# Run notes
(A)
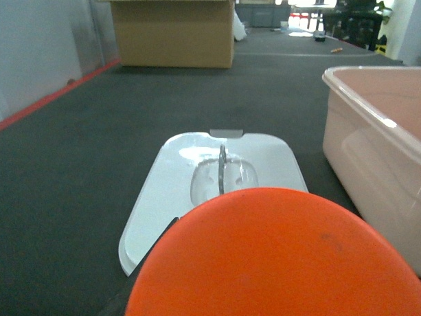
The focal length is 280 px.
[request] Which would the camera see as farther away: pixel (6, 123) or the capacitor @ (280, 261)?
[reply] Pixel (6, 123) is the farther one.
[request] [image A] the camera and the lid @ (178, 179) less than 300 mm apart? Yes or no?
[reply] No.
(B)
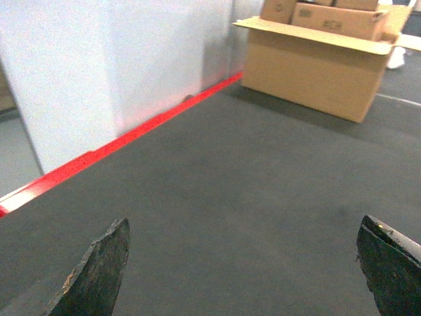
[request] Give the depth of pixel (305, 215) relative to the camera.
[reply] I'd say 547 mm.
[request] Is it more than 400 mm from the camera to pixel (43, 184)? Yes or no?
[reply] Yes.
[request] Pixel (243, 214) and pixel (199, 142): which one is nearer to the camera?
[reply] Pixel (243, 214).
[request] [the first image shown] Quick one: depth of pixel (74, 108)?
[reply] About 740 mm.
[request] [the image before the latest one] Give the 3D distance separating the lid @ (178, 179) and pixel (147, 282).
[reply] I get 359 mm.
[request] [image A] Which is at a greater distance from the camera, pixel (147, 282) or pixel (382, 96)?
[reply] Pixel (382, 96).
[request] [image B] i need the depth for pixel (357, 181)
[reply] Looks like 650 mm.
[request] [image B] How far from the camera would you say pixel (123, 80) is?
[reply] Pixel (123, 80) sits about 726 mm away.
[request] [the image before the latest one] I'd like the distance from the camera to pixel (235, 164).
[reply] The depth is 455 mm.
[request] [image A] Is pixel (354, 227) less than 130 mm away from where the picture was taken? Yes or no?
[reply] Yes.
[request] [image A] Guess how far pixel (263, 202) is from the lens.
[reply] 81 mm from the camera.
